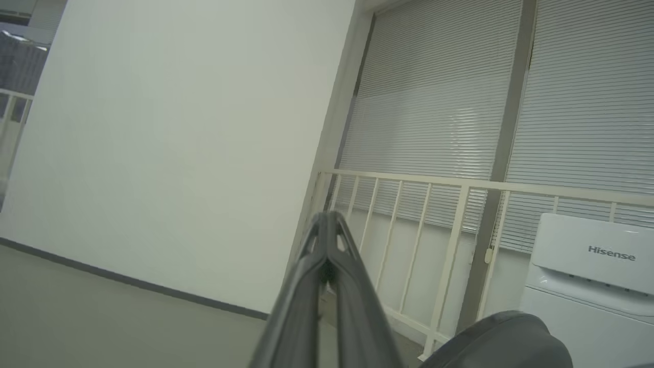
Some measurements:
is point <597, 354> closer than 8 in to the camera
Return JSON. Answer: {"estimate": false}
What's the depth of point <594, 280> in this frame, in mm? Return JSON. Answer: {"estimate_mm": 343}
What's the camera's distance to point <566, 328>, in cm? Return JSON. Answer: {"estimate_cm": 34.5}
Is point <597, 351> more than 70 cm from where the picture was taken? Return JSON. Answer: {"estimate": false}
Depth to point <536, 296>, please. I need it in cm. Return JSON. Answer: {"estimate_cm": 37.9}
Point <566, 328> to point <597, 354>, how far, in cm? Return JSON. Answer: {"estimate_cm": 4.3}
